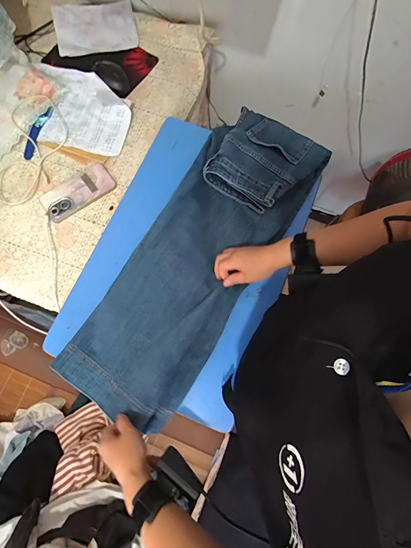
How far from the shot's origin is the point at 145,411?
19.50 inches

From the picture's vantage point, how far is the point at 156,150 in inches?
28.14

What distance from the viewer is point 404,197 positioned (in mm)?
630

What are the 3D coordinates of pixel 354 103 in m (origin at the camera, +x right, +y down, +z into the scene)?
(0.434, -0.499, 0.851)

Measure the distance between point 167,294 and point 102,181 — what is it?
1.089 feet

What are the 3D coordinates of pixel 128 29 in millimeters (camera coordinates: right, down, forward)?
(-209, -660, 785)

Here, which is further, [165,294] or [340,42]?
[340,42]

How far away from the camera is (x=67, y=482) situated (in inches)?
26.83

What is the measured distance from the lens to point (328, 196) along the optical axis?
4.158ft

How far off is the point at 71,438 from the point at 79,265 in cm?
47.7

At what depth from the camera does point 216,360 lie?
0.572 meters

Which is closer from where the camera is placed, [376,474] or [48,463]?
[376,474]

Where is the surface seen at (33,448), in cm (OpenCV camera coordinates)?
(-43.3, 44.1, 73.4)

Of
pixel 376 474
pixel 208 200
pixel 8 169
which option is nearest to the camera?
pixel 376 474

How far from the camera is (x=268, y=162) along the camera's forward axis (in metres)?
0.614

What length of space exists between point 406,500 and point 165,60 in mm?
967

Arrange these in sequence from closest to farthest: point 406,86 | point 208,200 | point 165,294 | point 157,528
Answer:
1. point 157,528
2. point 165,294
3. point 208,200
4. point 406,86

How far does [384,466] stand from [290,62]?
97.2 centimetres

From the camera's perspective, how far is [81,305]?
1.952 ft

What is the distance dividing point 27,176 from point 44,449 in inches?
26.88

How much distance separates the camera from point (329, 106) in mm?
882

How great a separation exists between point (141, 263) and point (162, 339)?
150mm
